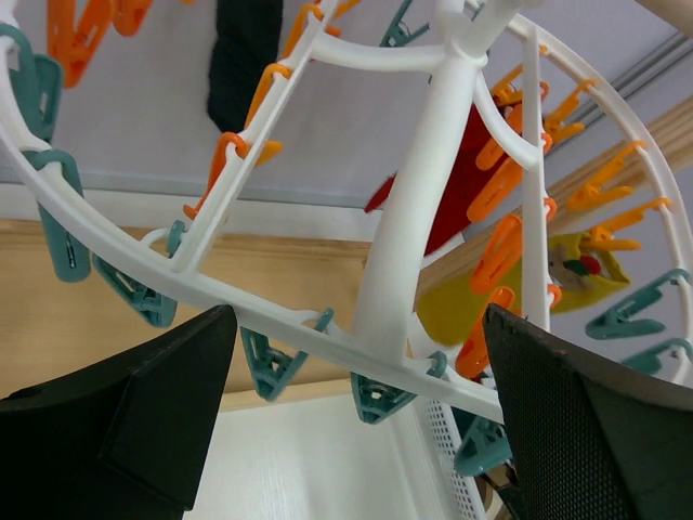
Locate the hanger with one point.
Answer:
[401, 249]

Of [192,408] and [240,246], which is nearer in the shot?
[192,408]

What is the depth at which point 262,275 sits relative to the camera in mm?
651

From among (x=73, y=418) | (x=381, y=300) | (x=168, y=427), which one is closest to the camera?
(x=73, y=418)

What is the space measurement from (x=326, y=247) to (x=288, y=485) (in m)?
0.342

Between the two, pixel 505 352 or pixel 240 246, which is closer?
pixel 505 352

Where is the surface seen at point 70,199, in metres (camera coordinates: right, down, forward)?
(-0.103, -0.022, 0.153)

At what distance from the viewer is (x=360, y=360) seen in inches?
6.25

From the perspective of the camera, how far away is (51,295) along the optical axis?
0.502 m

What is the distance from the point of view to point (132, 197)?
2.001 feet

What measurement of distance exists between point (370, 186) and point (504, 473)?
0.538m

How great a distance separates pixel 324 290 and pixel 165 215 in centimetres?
26.9

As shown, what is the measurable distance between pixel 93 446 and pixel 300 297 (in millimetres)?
596

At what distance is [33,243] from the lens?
1.647ft

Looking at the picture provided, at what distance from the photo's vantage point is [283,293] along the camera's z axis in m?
0.655

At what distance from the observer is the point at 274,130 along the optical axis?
60.5 cm

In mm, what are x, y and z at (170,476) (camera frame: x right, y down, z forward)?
(-44, 52, 101)

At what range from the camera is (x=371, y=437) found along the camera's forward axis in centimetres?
62.9

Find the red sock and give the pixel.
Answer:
[455,184]
